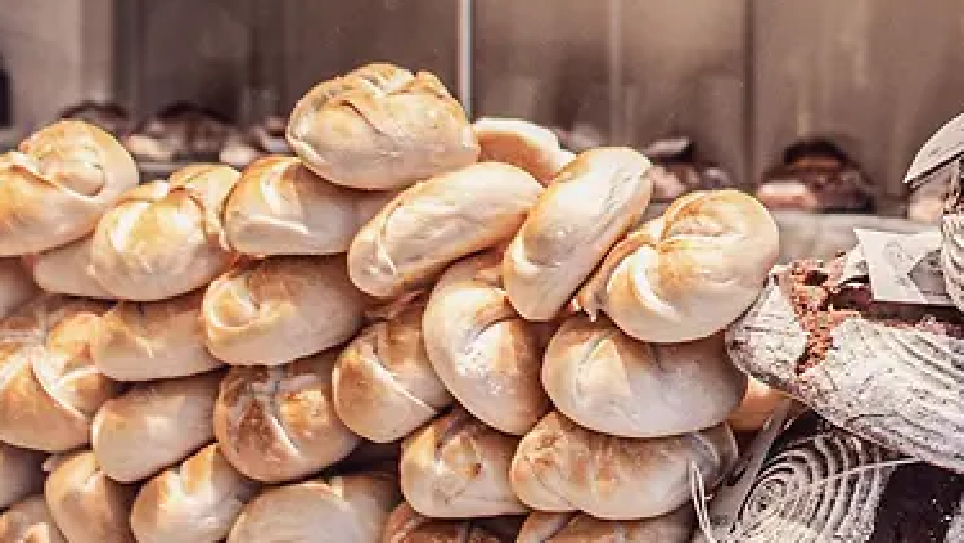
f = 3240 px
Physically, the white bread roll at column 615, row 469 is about 0.13m in length.
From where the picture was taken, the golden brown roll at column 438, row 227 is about 1.91m away.
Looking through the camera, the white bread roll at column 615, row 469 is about 1.85m away.
